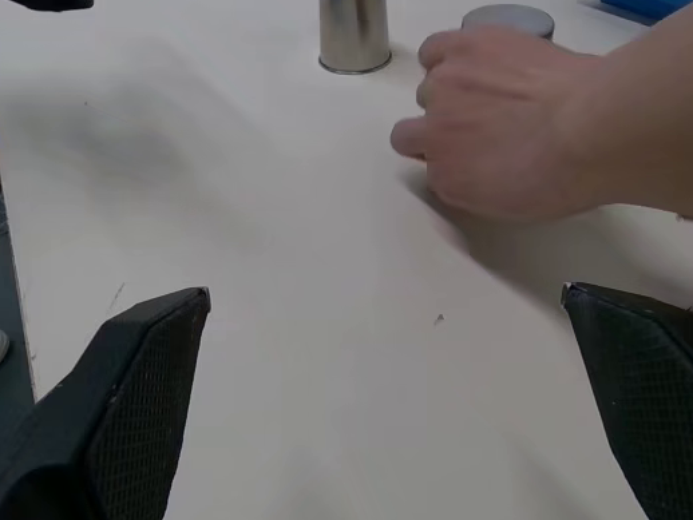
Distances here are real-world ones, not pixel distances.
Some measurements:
the spot at (167, 233) to the spot at (80, 177) dist ... 8.9 cm
the spot at (82, 169) z-depth ... 32.9 cm
which farther the spot at (438, 373) or the spot at (146, 122) ... the spot at (146, 122)
the spot at (141, 503) camera depth ... 6.8 cm
